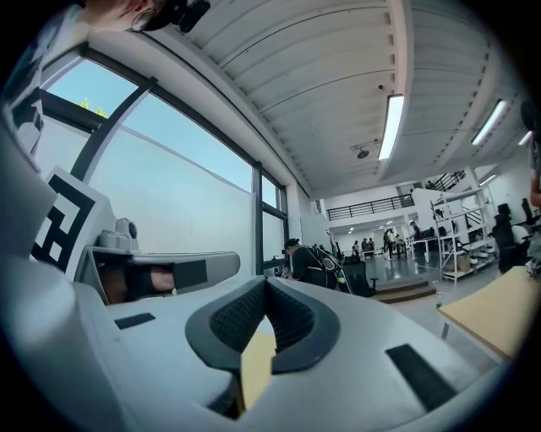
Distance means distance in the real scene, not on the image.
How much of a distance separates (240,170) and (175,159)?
87.1 cm

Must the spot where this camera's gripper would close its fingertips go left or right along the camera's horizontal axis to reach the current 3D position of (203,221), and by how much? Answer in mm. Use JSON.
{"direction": "left", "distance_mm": 552}

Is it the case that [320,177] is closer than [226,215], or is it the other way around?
[226,215]

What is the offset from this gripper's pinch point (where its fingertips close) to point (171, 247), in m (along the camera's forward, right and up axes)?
(0.675, -0.684, -0.169)

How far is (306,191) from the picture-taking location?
3.139 metres

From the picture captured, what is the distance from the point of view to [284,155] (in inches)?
75.39

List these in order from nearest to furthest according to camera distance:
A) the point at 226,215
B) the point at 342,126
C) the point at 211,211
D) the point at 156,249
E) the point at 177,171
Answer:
the point at 156,249, the point at 177,171, the point at 211,211, the point at 226,215, the point at 342,126

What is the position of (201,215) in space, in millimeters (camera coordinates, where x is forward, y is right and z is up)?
(1045, -572, 12)

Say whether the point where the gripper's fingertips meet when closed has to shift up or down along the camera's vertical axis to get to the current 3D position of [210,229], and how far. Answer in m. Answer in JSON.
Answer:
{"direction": "down", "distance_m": 0.058}

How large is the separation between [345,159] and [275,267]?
2375 millimetres

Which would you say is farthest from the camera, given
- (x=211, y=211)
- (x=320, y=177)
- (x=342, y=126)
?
(x=320, y=177)

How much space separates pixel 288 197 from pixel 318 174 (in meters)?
0.927

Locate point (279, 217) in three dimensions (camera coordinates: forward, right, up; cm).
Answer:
(221.3, 21.6, -0.6)

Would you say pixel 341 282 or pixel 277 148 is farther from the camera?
pixel 277 148

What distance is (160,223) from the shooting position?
2.428ft

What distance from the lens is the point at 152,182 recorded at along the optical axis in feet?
2.346

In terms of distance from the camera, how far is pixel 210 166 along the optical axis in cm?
121.2

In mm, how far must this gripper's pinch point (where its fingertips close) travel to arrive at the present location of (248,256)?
1435

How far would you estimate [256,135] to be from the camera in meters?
1.422

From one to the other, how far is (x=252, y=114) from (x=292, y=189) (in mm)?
1591

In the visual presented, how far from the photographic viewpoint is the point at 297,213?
2.339 meters

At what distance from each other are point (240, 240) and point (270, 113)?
5.318ft

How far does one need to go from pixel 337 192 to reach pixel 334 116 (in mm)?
2116

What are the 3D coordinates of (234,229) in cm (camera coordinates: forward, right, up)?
(136.0, -35.3, -13.2)

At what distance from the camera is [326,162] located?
227.0cm

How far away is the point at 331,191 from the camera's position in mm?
3157

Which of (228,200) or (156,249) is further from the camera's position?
(228,200)
